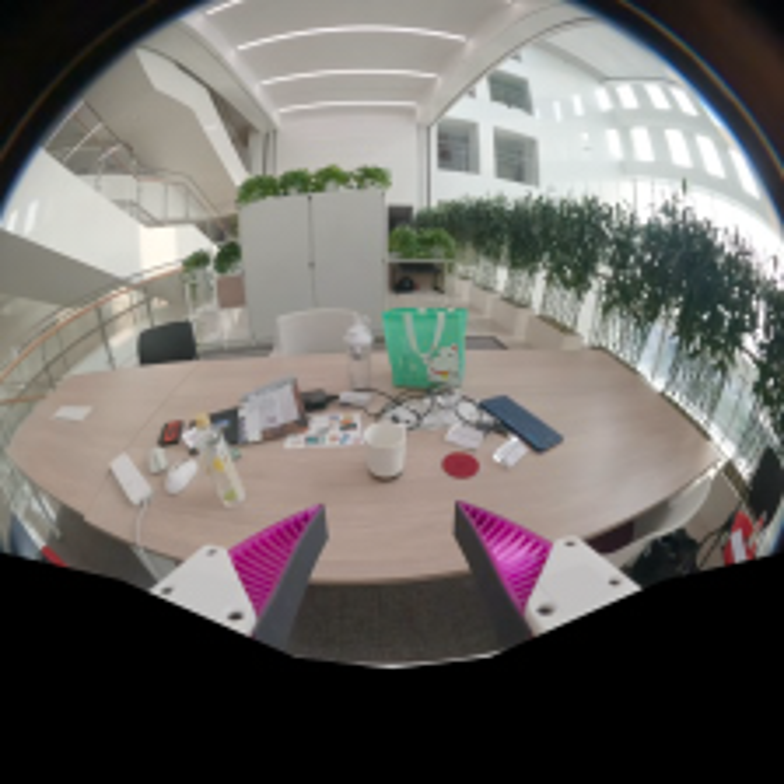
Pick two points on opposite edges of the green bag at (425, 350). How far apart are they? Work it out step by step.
True span ≈ 23.8 cm
Edges: (390, 350), (463, 350)
Span in the image = 463 − 390 = 73 px
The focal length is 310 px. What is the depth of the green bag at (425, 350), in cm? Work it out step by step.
Depth = focal length × true span / span in the image = 310 × 23.8 / 73 = 101.1 cm
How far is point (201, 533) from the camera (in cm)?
49.0
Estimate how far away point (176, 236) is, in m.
3.707
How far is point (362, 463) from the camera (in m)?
0.715
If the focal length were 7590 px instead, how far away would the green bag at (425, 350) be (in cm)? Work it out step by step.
Depth = focal length × true span / span in the image = 7590 × 23.8 / 73 = 2474.5 cm
